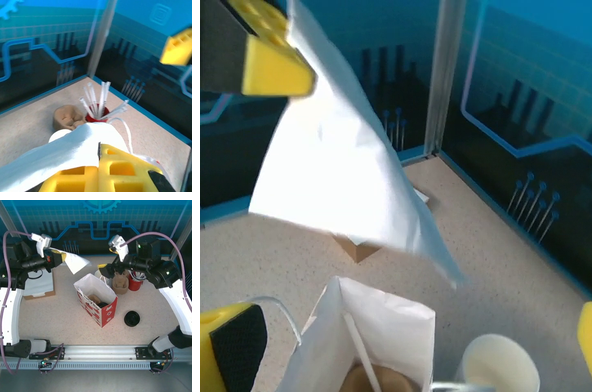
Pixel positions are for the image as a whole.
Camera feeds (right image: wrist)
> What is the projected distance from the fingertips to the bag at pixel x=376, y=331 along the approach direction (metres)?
Estimated 0.201 m.
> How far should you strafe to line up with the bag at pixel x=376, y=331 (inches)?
Probably 1.8 in left.
